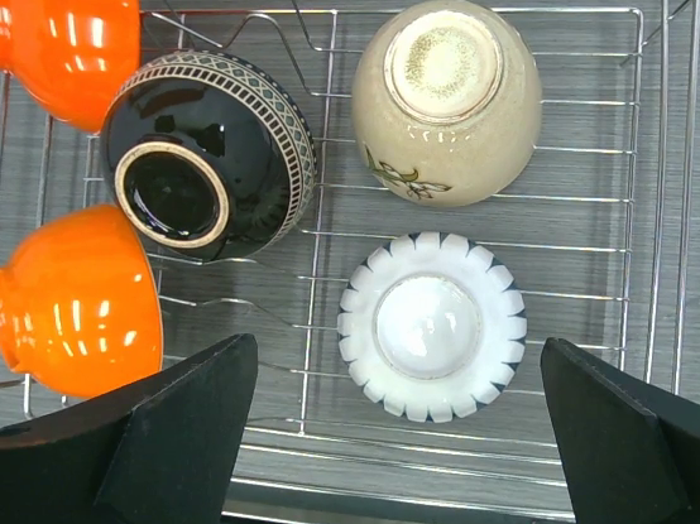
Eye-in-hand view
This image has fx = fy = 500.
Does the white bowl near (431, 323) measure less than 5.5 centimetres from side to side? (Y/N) N
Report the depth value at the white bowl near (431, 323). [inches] Maybe 9.9 inches.
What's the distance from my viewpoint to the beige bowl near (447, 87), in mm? About 248 millimetres.
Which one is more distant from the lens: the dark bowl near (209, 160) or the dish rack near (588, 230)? The more distant is the dish rack.
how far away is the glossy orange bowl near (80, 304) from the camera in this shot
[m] Its depth is about 0.240 metres.
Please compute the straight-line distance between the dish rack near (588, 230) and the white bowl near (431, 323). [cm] Roughly 13.9 centimetres in a straight line.
